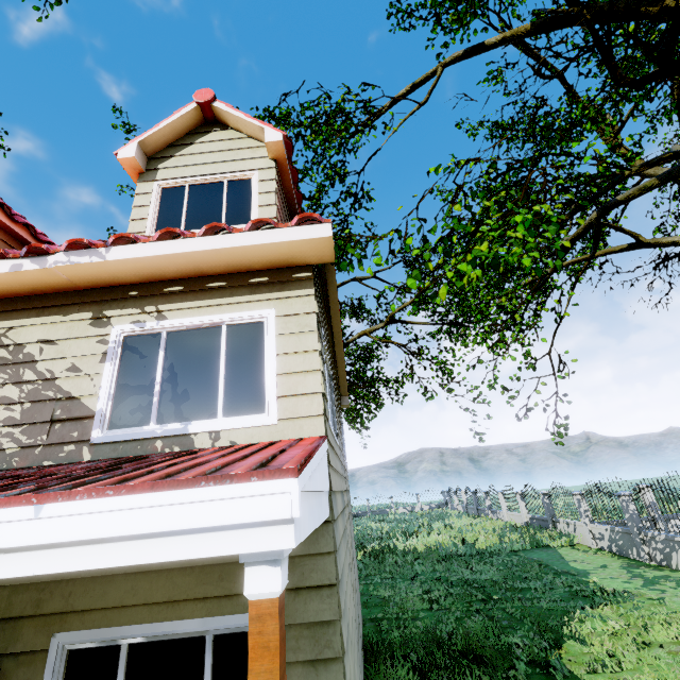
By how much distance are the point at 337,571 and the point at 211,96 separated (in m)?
6.71

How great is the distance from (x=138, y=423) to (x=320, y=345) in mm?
2171

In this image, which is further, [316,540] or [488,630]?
[488,630]

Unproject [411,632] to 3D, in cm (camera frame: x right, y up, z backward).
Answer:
(178, -728, -846)

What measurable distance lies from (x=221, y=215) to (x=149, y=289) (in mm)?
1466

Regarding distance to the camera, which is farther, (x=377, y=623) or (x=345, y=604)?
(x=377, y=623)

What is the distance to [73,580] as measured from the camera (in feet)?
10.3

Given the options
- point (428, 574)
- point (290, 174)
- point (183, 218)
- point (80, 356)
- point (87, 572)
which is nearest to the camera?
point (87, 572)

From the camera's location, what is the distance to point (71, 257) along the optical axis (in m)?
4.02

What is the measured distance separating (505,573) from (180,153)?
631 inches

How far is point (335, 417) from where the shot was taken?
19.9 feet

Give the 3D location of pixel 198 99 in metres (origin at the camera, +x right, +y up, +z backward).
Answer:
(-2.25, 3.81, -5.38)

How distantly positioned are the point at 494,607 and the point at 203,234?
1201cm

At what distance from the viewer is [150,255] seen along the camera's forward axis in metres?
3.98

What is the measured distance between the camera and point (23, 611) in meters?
3.04

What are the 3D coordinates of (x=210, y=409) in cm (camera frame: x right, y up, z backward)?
(-143, -77, -376)

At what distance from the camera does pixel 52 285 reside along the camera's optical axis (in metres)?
4.30

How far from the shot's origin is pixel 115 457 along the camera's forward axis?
3.54 meters

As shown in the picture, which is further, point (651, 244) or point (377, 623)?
point (651, 244)

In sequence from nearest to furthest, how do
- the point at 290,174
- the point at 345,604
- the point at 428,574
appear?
1. the point at 345,604
2. the point at 290,174
3. the point at 428,574

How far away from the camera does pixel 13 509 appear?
150 cm

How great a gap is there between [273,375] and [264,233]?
1685mm

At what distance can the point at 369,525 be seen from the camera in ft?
104
